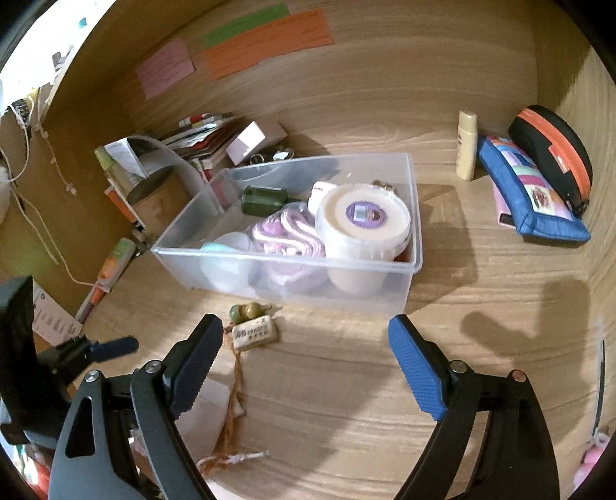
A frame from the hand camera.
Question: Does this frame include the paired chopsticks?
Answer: no

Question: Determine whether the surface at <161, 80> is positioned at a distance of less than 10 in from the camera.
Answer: no

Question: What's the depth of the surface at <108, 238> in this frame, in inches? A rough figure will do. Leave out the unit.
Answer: 14

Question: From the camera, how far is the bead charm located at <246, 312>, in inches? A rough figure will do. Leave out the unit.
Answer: 9

